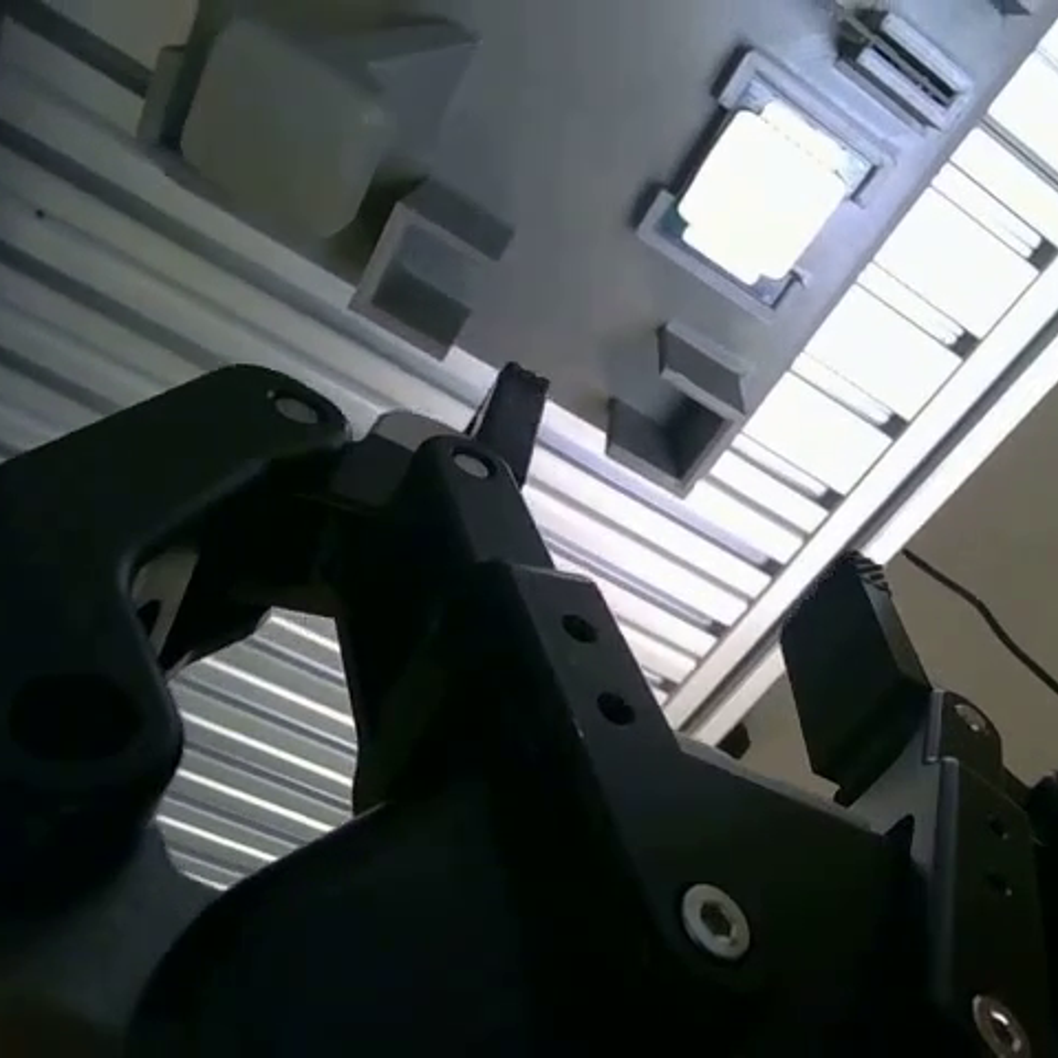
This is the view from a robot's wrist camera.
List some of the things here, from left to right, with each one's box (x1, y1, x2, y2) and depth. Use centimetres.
grey plastic block: [181, 18, 397, 238]; 15.0 cm
grey plastic block: [350, 181, 511, 357]; 30.0 cm
grey plastic block: [606, 324, 752, 494]; 28.7 cm
grey plastic block: [840, 11, 974, 130]; 24.2 cm

